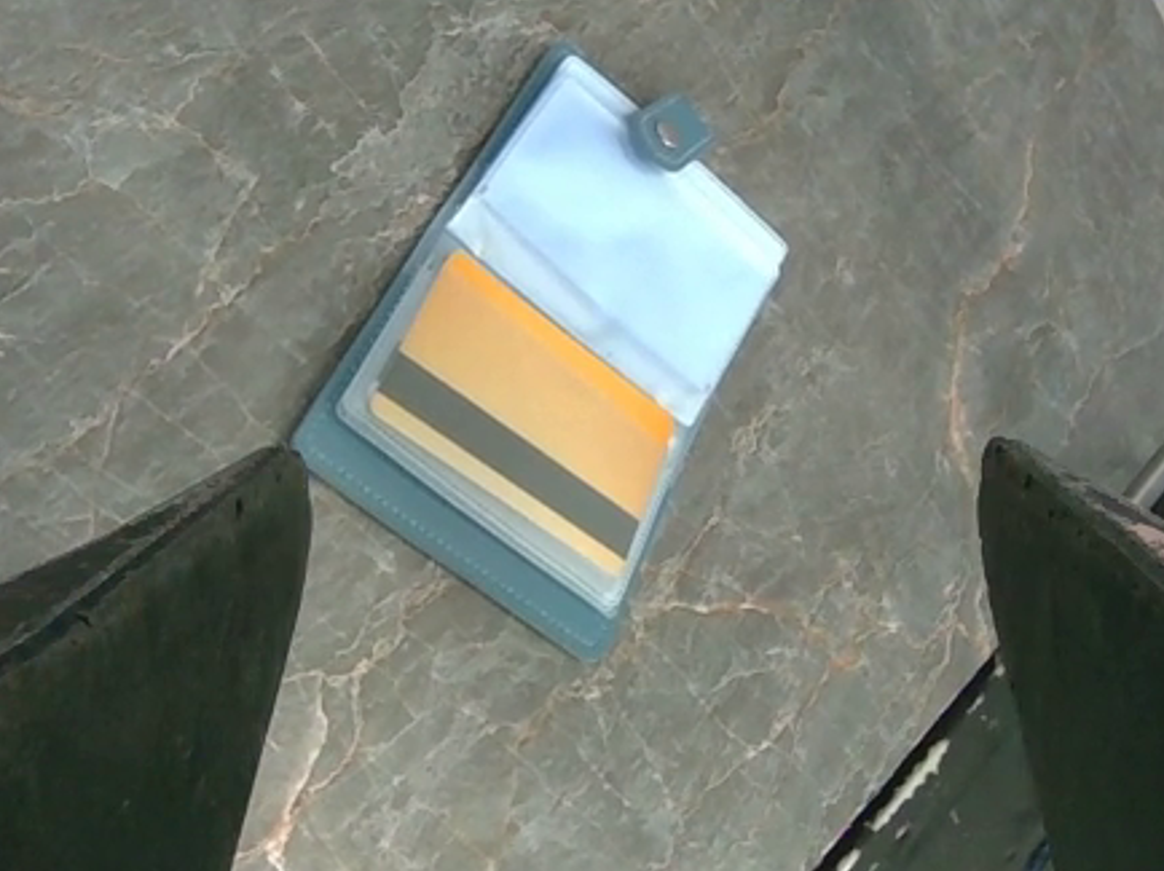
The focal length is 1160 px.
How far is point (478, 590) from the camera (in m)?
0.30
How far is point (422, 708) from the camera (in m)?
0.29
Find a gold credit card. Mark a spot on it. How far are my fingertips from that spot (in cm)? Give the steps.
Where the fingertips would meet: at (638, 473), depth ≈ 14.9 cm
Gold credit card: at (497, 392), depth ≈ 31.0 cm
Ahead = object depth − fingertip depth = 31.0 − 14.9 = 16.1 cm
Right of the fingertips ≈ -4.0 cm
Down from the fingertips ≈ -0.1 cm
Total distance = √(ahead² + right² + down²) = √(16.1² + (-4.0)² + (-0.1)²) = 16.6 cm
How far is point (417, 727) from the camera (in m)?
0.28
